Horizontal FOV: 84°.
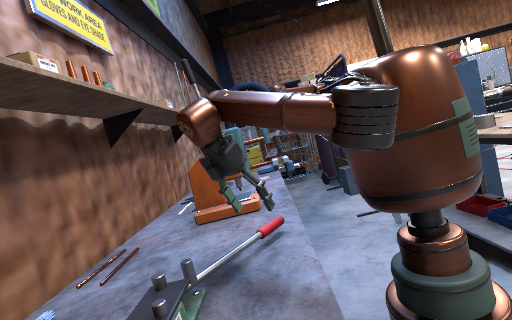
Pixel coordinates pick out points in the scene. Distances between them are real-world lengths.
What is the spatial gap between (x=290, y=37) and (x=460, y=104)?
21.258 feet

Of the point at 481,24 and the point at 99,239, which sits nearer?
the point at 99,239

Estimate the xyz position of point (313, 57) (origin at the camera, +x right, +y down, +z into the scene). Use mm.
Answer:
(1347, -2401, 6716)

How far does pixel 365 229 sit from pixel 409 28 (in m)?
5.800

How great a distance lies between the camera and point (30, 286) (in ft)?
2.518

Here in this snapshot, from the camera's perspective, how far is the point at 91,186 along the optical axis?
113.8 cm

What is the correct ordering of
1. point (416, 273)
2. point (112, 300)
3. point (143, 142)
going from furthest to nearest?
point (143, 142), point (416, 273), point (112, 300)

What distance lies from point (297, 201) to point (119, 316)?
4.199m

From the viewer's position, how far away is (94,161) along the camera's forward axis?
1.201 m

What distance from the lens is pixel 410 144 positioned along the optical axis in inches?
31.37

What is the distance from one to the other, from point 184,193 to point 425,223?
1702 mm

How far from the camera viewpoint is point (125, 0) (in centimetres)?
187.5

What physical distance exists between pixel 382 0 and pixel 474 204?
5.959 meters

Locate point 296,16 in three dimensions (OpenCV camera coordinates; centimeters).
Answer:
(92.0, -325.8, 651.0)

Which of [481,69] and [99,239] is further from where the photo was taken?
[481,69]

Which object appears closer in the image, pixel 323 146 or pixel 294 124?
pixel 294 124

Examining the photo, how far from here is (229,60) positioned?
677.4cm

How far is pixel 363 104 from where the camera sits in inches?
16.56

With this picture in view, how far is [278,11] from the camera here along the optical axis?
21.144ft

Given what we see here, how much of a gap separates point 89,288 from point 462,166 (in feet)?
3.541

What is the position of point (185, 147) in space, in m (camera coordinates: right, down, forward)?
(-0.629, -0.112, 2.559)

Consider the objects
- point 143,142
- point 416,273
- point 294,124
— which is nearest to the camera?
point 294,124

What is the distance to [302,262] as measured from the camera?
2.018 ft
